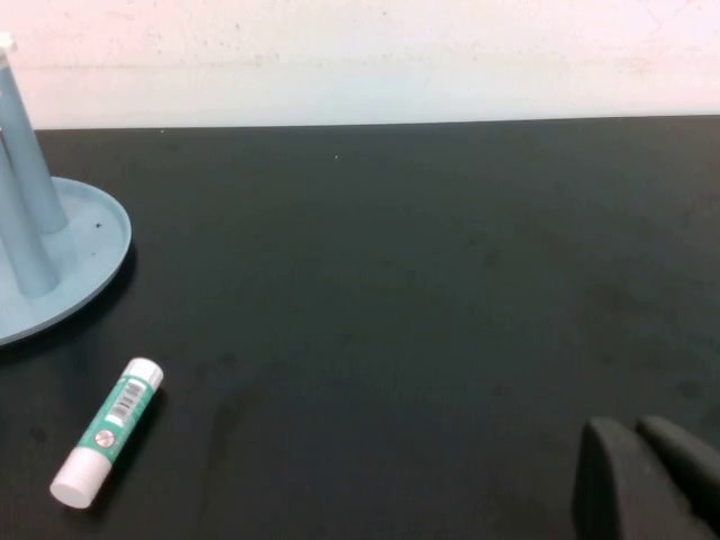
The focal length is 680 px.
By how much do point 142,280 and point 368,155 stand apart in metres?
0.190

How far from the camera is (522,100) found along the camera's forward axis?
21.02 inches

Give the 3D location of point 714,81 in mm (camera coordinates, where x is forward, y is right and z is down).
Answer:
(537, 285, -155)

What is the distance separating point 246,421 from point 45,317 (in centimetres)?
11.7

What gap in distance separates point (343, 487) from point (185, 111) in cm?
33.8

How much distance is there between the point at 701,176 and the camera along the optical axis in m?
0.471

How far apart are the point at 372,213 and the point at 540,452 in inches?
7.48

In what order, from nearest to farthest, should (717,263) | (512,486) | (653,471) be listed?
(653,471), (512,486), (717,263)

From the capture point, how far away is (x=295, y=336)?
343 millimetres

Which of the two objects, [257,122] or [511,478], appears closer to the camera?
[511,478]

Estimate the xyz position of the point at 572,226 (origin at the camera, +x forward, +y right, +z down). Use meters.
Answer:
(0.422, 0.136, -0.032)

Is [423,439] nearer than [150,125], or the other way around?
[423,439]

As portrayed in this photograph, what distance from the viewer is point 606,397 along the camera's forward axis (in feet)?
1.046

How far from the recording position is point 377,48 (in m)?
0.497

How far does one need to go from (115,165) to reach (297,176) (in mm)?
123

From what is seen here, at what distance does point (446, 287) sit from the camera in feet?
1.232

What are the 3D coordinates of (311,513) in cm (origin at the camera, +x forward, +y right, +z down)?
(27.0, -1.6, 9.3)

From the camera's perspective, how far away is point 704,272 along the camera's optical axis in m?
0.390

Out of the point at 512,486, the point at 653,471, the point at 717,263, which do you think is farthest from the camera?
the point at 717,263

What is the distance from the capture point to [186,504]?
10.70 inches

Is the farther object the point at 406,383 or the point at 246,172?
the point at 246,172

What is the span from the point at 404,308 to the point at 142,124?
0.277 m

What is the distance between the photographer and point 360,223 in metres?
0.420
